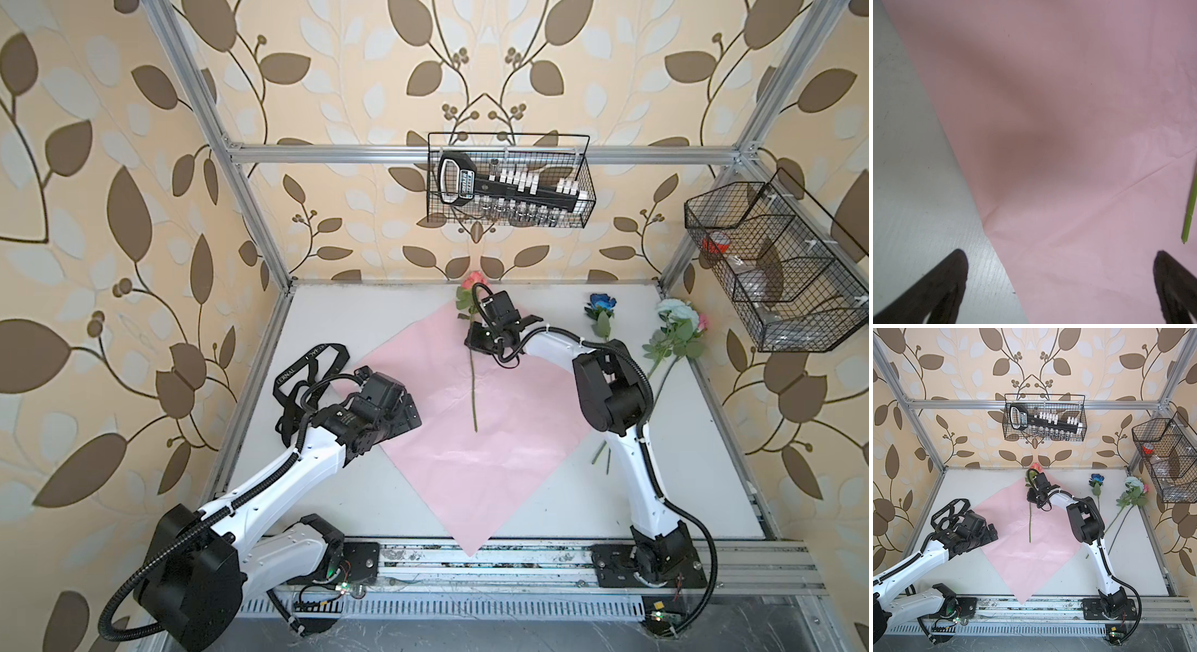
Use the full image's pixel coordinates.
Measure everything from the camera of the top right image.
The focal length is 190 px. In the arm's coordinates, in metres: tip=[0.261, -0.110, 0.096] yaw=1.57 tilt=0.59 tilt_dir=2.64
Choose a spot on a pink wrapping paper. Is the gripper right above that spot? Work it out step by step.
Pink wrapping paper: at (1083, 104)
Where the gripper would land: (1030, 218)
Error right in the image ≈ 0.053 m
Error up in the image ≈ 0.105 m
Image right, in the arm's axes = (cos(yaw), sin(yaw)) = (cos(1.57), sin(1.57)) = (0.001, 1.000)
Image up, in the arm's axes = (-sin(yaw), cos(yaw)) = (-1.000, 0.001)
Move = error right × image right + error up × image up = 0.053 × (0.001, 1.000) + 0.105 × (-1.000, 0.001) = (-0.105, 0.053) m
Goal = tip + move = (0.261, -0.110) + (-0.105, 0.053) = (0.156, -0.057) m
Length of the move = √((-0.105)² + 0.053²) = 0.118 m
Lined up (within 0.02 m)? 0.118 ≥ 0.02, so no
